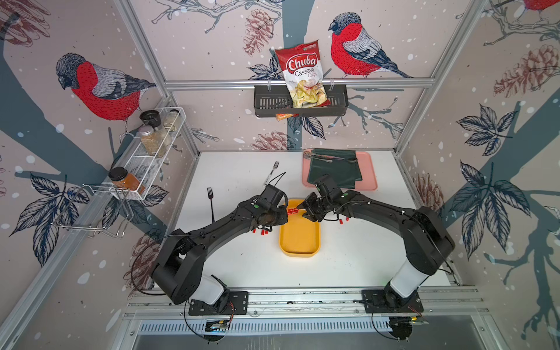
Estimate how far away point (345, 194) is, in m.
0.68
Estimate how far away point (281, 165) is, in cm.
115.9
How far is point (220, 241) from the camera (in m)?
0.49
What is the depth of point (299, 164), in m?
1.18
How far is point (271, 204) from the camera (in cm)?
66.8
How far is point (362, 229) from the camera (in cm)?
93.6
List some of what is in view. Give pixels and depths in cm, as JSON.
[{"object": "black fork", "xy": [209, 190], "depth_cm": 105.1}, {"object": "iridescent metal spoon", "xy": [309, 155], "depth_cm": 120.5}, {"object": "silver fork", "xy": [276, 166], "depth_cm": 115.8}, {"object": "dark green cloth napkin", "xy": [325, 165], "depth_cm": 116.8}]
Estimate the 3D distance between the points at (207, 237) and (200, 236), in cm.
1.7
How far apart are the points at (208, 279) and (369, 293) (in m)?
0.56
